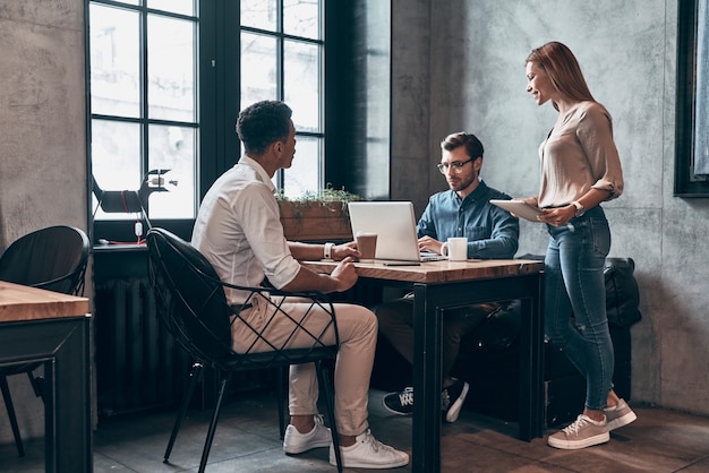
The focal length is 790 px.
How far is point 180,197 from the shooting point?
400cm

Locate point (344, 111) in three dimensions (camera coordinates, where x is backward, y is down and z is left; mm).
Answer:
(-4793, -757, 58)

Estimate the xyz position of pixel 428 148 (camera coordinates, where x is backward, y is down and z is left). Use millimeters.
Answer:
(-4762, -528, -446)

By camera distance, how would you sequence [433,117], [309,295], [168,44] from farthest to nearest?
1. [433,117]
2. [168,44]
3. [309,295]

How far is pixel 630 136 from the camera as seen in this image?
12.7 feet

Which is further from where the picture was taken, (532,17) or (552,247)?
(532,17)

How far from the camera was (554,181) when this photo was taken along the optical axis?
324cm

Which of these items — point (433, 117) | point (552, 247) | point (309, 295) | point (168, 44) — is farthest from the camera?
point (433, 117)

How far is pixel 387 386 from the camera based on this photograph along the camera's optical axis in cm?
415

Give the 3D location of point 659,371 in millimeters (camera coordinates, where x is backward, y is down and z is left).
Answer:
(-3814, 652, -1470)

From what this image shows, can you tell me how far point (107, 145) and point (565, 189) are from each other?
208cm

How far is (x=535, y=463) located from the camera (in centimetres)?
300

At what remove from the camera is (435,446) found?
275cm

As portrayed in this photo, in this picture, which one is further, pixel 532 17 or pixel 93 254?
pixel 532 17

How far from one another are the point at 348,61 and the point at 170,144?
52.9 inches

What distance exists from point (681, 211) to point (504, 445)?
1420mm

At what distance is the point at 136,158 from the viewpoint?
380 cm

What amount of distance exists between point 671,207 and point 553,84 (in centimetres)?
98

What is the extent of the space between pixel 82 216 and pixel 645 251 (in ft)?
8.60

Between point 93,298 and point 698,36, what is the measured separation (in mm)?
2944

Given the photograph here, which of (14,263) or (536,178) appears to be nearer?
(14,263)

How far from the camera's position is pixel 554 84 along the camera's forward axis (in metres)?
3.23

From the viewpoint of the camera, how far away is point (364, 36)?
4.66 meters
